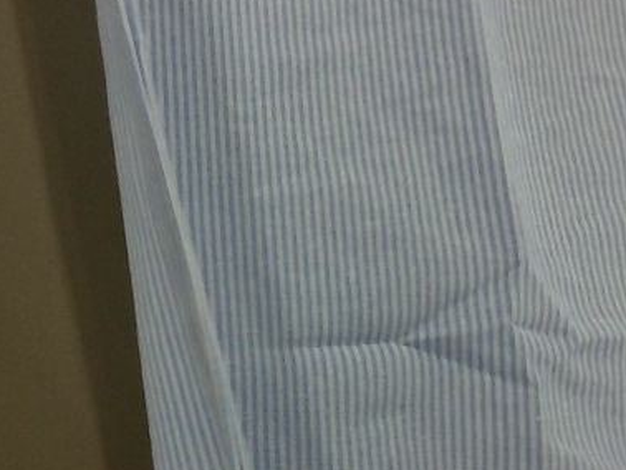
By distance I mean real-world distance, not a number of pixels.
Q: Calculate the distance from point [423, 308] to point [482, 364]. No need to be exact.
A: around 2 cm
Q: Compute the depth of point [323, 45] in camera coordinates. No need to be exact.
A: around 22 cm
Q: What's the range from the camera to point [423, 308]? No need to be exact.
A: around 20 cm
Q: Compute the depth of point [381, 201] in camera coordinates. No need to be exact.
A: around 21 cm
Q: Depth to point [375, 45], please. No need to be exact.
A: around 22 cm
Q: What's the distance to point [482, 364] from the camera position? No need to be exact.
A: around 20 cm
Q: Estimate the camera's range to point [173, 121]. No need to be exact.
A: around 20 cm
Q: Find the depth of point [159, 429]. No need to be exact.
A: around 17 cm
